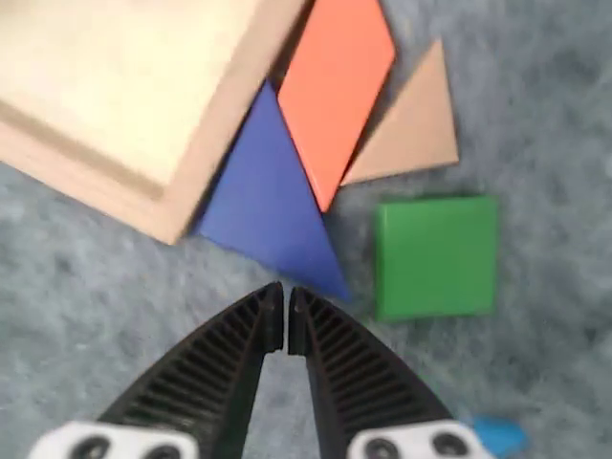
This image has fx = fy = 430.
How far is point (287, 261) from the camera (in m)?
0.126
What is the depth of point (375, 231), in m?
0.134
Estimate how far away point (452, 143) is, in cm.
12.4
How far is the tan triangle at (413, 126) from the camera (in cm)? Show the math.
Physical span ≈ 2.4 cm
Edges: (388, 110), (457, 156)
Span in the image = √((457 - 388)² + (156 - 110)²) = 83 px
Distance = focal length × physical span / span in the image = 430 × 2.4 / 83 = 12.4 cm
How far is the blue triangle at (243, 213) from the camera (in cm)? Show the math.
Physical span ≈ 3.5 cm
Edges: (198, 231), (310, 189)
Span in the image = √((310 - 198)² + (231 - 189)²) = 120 px
Distance = focal length × physical span / span in the image = 430 × 3.5 / 120 = 12.5 cm
